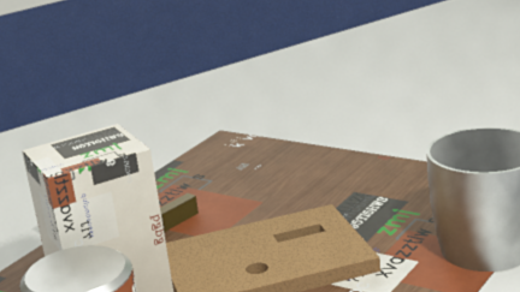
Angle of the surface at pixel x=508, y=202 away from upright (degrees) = 2
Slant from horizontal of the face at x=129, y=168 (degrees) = 90
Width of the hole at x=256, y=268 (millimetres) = 19
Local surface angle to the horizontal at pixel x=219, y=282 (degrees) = 0
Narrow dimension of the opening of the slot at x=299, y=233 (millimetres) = 15
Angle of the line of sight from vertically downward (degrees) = 67
